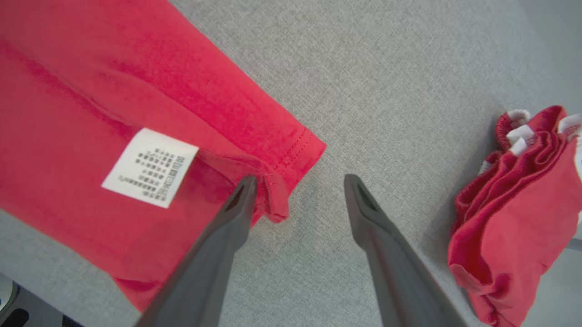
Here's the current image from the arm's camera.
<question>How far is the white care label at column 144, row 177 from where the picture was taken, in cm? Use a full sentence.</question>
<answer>Looking through the camera, the white care label at column 144, row 177 is about 9.1 cm away.</answer>
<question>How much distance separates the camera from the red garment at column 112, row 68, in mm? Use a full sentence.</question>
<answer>In camera coordinates, the red garment at column 112, row 68 has a depth of 104 mm.</answer>
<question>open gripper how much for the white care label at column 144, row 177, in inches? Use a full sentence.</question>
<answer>To grasp the white care label at column 144, row 177, the gripper must open about 1.1 in.</answer>
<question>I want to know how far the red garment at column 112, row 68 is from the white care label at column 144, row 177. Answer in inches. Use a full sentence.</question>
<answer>The real-world distance between the red garment at column 112, row 68 and the white care label at column 144, row 177 is approximately 2.3 in.</answer>
